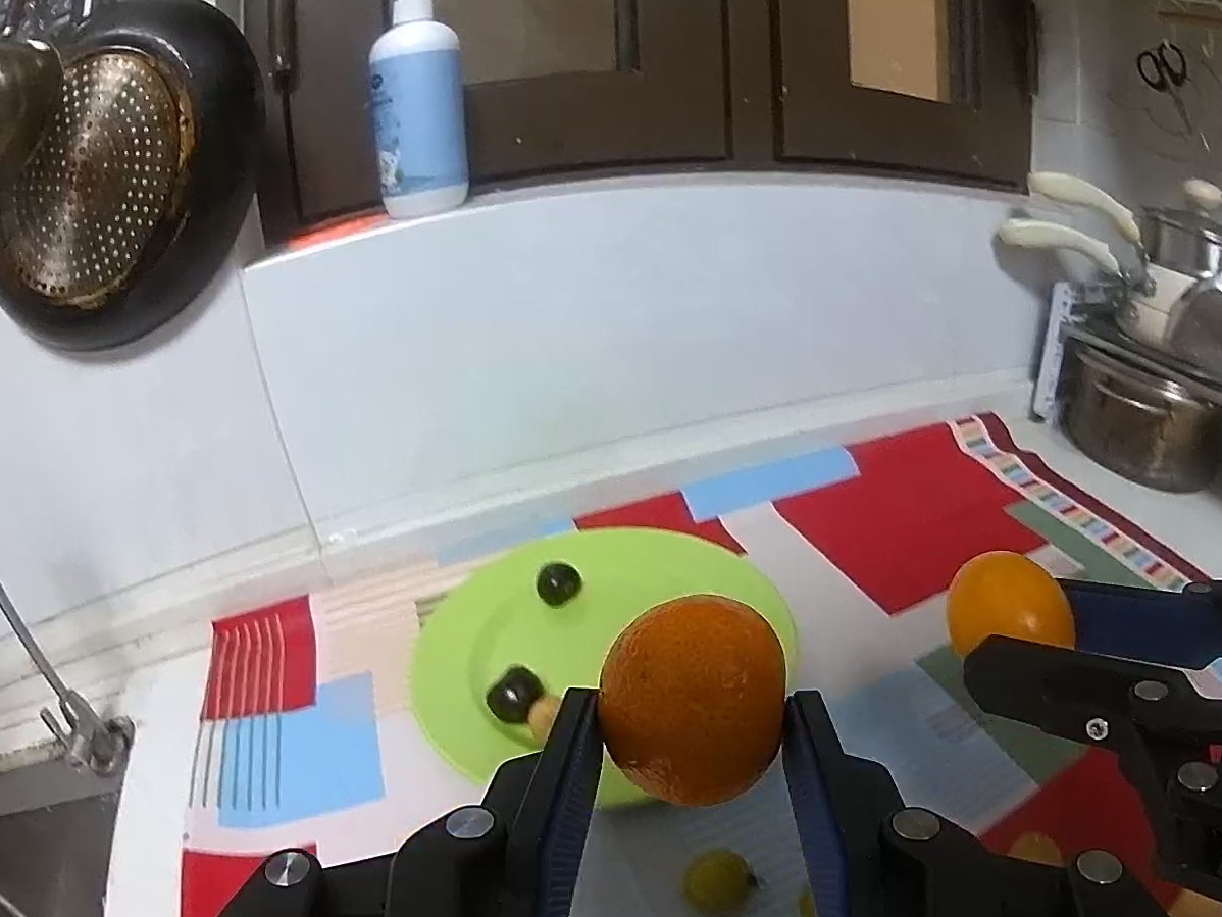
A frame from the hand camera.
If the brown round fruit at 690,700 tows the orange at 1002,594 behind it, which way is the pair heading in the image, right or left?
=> Left
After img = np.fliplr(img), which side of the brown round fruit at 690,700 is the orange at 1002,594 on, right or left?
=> Left
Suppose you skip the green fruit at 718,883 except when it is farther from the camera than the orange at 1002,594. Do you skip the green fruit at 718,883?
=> No
